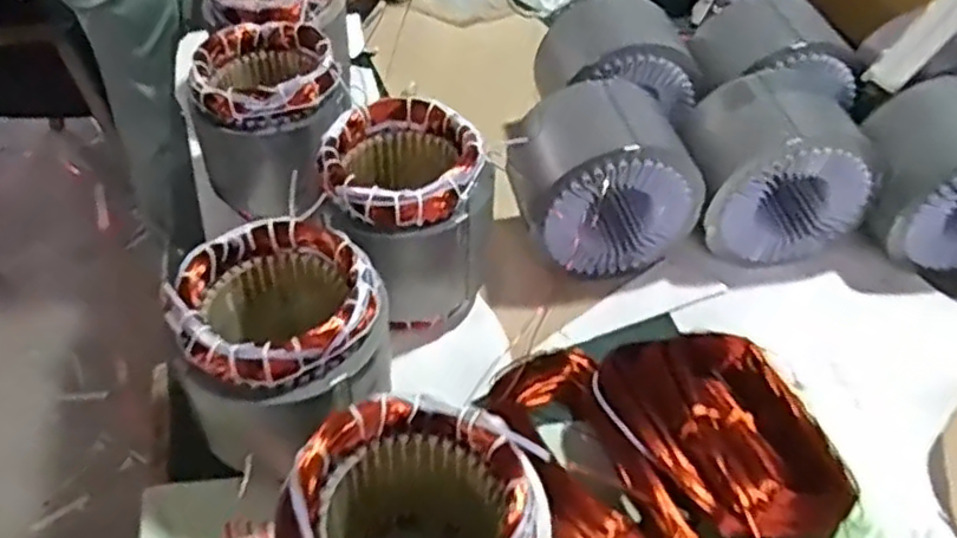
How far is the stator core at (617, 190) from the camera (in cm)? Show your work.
Edge pixels: (550, 94), (650, 266)
True size ≈ 18.6 cm
Apparent size = √((650 − 550)² + (266 − 94)²) = 199 px
Focal length ≈ 790 px
Depth = focal length × true size / apparent size = 790 × 18.6 / 199 = 73.8 cm
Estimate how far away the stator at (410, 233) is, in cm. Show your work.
Edge pixels: (405, 97), (405, 353)
True size ≈ 23.0 cm
Apparent size = 353 − 97 = 256 px
Depth = focal length × true size / apparent size = 790 × 23.0 / 256 = 71.0 cm
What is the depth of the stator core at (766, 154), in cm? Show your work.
Edge pixels: (781, 67), (781, 264)
True size ≈ 18.7 cm
Apparent size = 264 − 67 = 197 px
Depth = focal length × true size / apparent size = 790 × 18.7 / 197 = 75.0 cm
